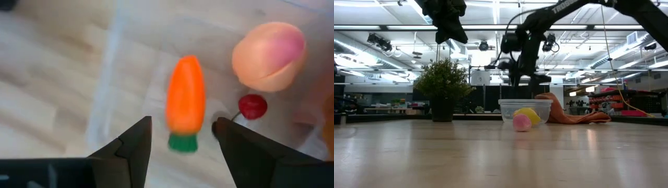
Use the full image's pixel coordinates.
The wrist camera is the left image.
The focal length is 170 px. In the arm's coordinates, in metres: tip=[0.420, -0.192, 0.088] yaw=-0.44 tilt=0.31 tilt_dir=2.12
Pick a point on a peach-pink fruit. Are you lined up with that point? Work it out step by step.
Peach-pink fruit: pixel (269, 54)
Going straight down, the gripper lands at: (190, 106)
Error right in the picture: about 0.060 m
Error up in the picture: about 0.045 m
Picture right, in the arm's axes = (cos(yaw), sin(yaw)) = (cos(-0.44), sin(-0.44)) = (0.905, -0.426)
Picture up, in the arm's axes = (-sin(yaw), cos(yaw)) = (0.426, 0.905)
Move = error right * picture right + error up * picture up = 0.060 * (0.905, -0.426) + 0.045 * (0.426, 0.905) = (0.073, 0.015) m
New position = tip + move = (0.420, -0.192) + (0.073, 0.015) = (0.493, -0.177) m
Length of the move = sqrt(0.073^2 + 0.015^2) = 0.075 m
Lined up (within 0.02 m)? 0.075 >= 0.02, so no
